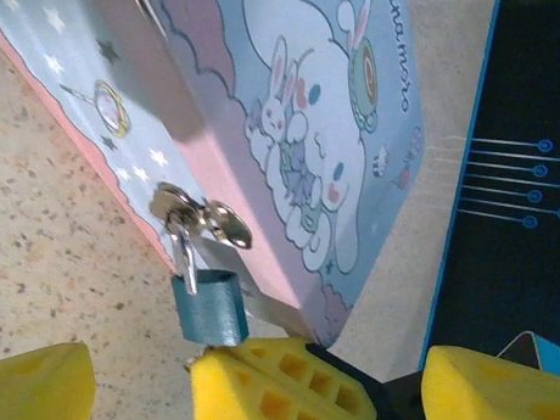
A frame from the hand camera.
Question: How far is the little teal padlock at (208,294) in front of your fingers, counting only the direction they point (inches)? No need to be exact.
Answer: 2 in

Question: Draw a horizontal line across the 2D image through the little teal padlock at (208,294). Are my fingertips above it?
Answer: no

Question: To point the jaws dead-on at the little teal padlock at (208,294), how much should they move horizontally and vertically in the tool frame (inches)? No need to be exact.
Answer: left 1 in, then down 1 in

